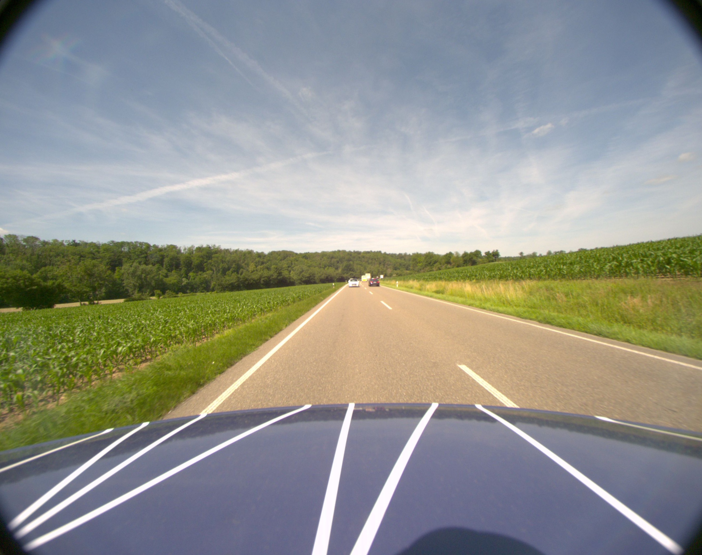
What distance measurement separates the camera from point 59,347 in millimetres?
8496

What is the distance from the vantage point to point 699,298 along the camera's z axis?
686 cm

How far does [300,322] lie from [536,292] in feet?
37.2

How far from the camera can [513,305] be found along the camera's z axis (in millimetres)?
12449

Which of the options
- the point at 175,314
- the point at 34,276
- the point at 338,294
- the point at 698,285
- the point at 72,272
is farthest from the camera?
the point at 72,272

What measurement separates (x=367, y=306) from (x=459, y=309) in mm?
4761

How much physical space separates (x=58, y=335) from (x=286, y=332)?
10610 mm

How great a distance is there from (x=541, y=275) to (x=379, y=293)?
44.8 ft

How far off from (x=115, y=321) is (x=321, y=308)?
508 inches

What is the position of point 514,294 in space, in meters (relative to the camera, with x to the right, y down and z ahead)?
(8.59, 0.78, 13.03)

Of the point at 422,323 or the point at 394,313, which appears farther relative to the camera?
the point at 394,313

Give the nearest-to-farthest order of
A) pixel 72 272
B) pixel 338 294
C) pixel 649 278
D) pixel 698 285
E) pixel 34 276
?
pixel 698 285 → pixel 649 278 → pixel 338 294 → pixel 34 276 → pixel 72 272

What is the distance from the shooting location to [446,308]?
41.1ft

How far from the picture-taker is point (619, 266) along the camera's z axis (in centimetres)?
1143

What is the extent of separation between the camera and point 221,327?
10847 millimetres

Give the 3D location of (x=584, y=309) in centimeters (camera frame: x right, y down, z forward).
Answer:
(874, 108, 928)

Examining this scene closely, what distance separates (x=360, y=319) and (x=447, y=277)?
23392 millimetres

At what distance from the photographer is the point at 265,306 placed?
18.0m

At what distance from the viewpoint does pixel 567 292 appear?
10923mm

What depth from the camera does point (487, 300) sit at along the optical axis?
567 inches

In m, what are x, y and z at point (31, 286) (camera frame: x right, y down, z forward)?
(-75.88, 1.55, 58.25)

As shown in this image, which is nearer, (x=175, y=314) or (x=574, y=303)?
(x=574, y=303)
